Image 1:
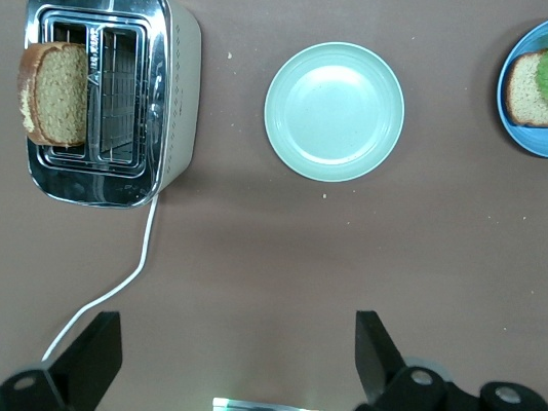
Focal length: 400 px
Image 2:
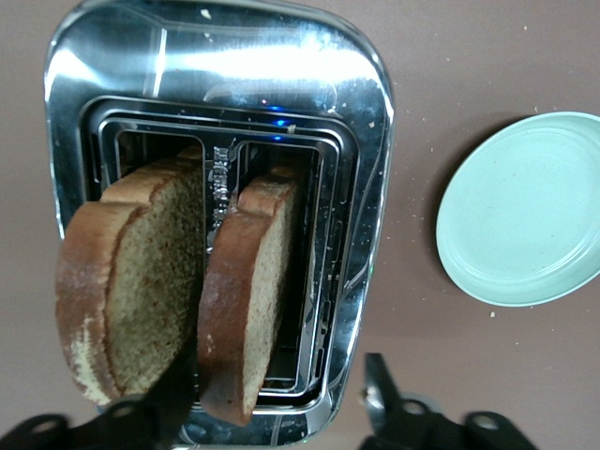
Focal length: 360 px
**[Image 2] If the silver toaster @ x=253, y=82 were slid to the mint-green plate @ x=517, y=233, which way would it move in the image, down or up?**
down

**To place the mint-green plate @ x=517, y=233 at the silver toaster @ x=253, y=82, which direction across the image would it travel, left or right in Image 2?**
left

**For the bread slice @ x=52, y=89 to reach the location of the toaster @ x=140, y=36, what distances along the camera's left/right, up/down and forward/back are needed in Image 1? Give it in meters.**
0.08 to the right, then 0.06 up, then 0.01 forward

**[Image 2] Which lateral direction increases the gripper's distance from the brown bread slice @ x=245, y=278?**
right

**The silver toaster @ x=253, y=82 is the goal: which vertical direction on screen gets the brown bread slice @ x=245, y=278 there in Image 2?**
up

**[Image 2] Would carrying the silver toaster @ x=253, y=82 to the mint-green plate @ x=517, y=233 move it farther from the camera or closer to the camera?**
farther

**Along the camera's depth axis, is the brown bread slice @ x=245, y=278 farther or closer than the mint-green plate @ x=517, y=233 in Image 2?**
closer

